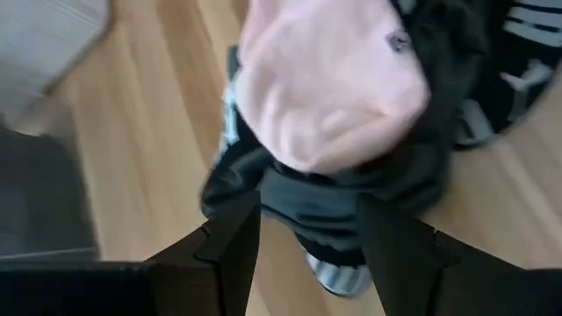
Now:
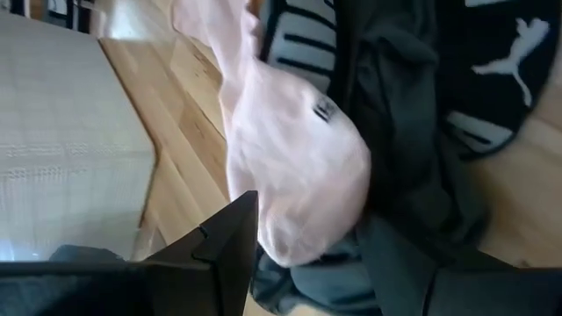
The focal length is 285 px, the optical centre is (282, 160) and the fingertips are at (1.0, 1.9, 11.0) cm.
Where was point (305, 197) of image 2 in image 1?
[340, 115]
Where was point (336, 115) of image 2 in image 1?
[408, 50]
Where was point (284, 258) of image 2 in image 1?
[301, 164]
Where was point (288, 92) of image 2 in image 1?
[368, 10]
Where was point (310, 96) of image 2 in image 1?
[390, 24]
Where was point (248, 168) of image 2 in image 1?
[275, 66]
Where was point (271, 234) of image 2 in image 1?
[286, 139]
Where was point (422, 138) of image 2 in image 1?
[451, 106]
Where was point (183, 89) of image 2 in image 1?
out of view
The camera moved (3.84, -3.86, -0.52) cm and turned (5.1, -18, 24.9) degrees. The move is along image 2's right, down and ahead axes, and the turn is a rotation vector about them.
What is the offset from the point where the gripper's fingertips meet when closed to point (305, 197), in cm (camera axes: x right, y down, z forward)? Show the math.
In image 1: (340, 115)
Lens distortion: small
With the camera's turn undone = (340, 115) rotated by (-5.1, 18, -24.9) degrees = (416, 94)
Disparity in x = 416 − 305 = 111 px
Pixels from centre = 416 − 282 = 134 px
Depth = (focal length × move right − pixels from centre × move ahead) ÷ disparity = (285 × 3.84 − 134 × (-0.52)) ÷ 111 = (1094.4 − (-69.68)) ÷ 111 = 1164.08 ÷ 111 = 10.5 cm
Right of the camera = (x − centre x) × depth ÷ focal length = (305 − 282) × 10.5 ÷ 285 = 0.8 cm
Down from the camera = (y − centre y) × depth ÷ focal length = (197 − 160) × 10.5 ÷ 285 = 1.4 cm
Offset = (right, down, depth) − fingertips = (0.8, 1.4, 10.5) − (1.0, 1.9, 11.0) = (-0.2, -0.5, -0.5) cm
Between the fingers? yes
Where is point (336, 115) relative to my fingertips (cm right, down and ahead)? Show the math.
In image 1: (408, 50)
Lens distortion: small
With the camera's turn undone = (408, 50) rotated by (-5.1, 18, -24.9) degrees = (458, -8)
Disparity in y = -8 − 115 = -123 px
Pixels from centre = -8 − 160 = -168 px
Depth = (focal length × move down − pixels from centre × move ahead) ÷ disparity = (285 × (-3.86) − (-168) × (-0.52)) ÷ (-123) = (-1100.1 − 87.36) ÷ (-123) = -1187.46 ÷ (-123) = 9.7 cm
Right of the camera = (x − centre x) × depth ÷ focal length = (336 − 282) × 9.7 ÷ 285 = 1.8 cm
Down from the camera = (y − centre y) × depth ÷ focal length = (115 − 160) × 9.7 ÷ 285 = -1.5 cm
Offset = (right, down, depth) − fingertips = (1.8, -1.5, 9.7) − (1.0, 1.9, 11.0) = (0.8, -3.4, -1.3) cm
Between the fingers? no
